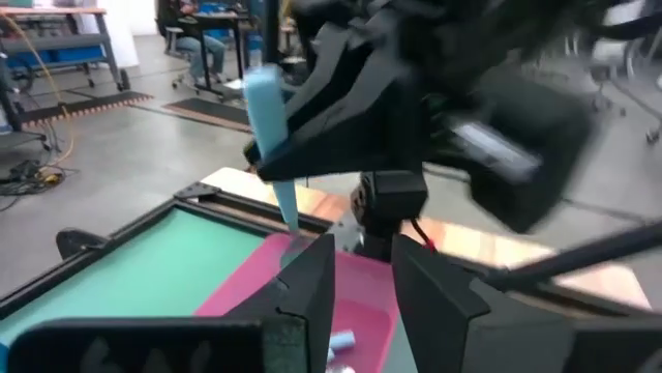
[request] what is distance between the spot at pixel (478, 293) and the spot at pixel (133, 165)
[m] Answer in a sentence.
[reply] Between the spot at pixel (478, 293) and the spot at pixel (133, 165), the distance is 3.03 metres.
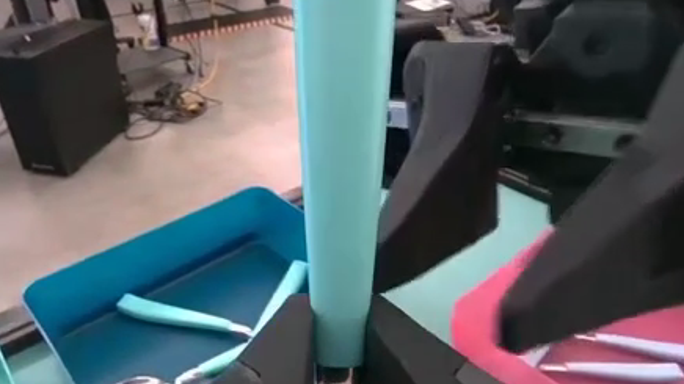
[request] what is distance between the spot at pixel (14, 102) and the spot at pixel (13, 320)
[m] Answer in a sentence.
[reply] Between the spot at pixel (14, 102) and the spot at pixel (13, 320), the distance is 2.10 metres.
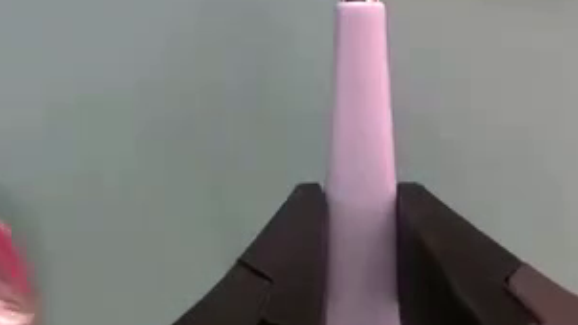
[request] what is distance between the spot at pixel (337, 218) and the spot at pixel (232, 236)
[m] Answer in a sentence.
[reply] Between the spot at pixel (337, 218) and the spot at pixel (232, 236), the distance is 0.06 metres.
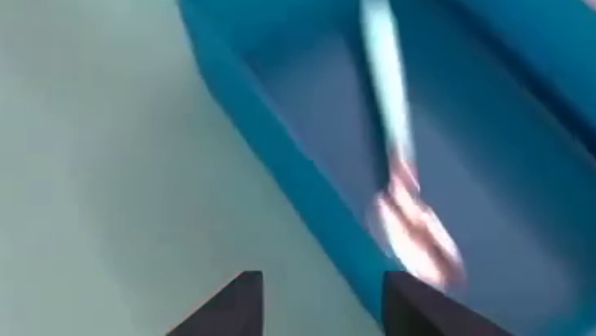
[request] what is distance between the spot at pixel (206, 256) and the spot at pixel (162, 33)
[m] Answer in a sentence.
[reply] Between the spot at pixel (206, 256) and the spot at pixel (162, 33), the distance is 0.16 metres.
